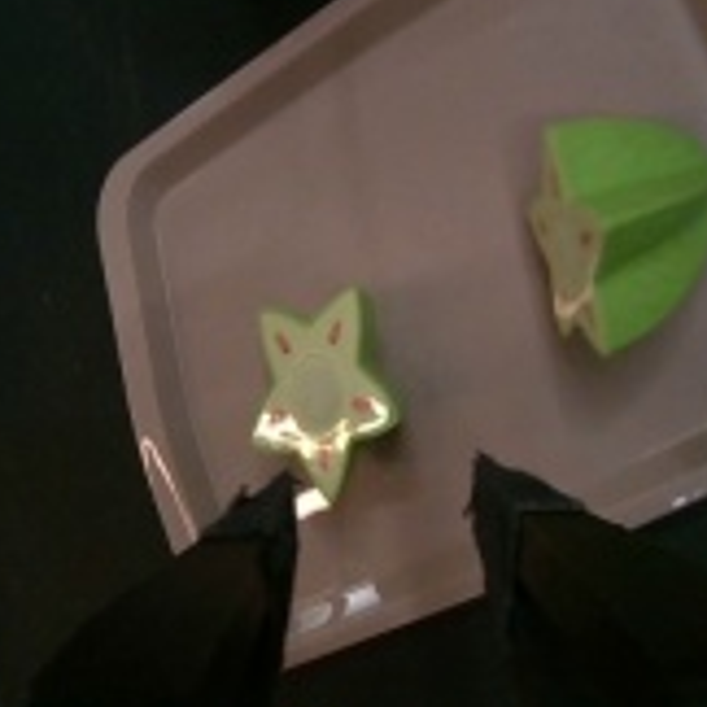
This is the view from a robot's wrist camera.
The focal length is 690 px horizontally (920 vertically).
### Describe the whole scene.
A pinkish-brown tray with a raised rim lies against a very dark background. On it are a star-shaped green slice with reddish seed marks and, to the right, a larger ridged green piece with its cut face showing. Black gripper fingers reach in from the bottom, and light glints off the slice and the tray.

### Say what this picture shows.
Two green pieces that look like cut star fruit sit on a pinkish-brown tray, with dark gripper fingers in front.

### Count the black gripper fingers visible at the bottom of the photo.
Two fingers

### Looking at this photo, is the star slice @ 325,381 or the point at 268,45 farther from where the picture was taken?
The point at 268,45.

### I want to know how far the point at 687,368 is from the camera.
21.1 cm.

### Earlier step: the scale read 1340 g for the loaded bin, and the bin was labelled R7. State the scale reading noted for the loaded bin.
1340 g

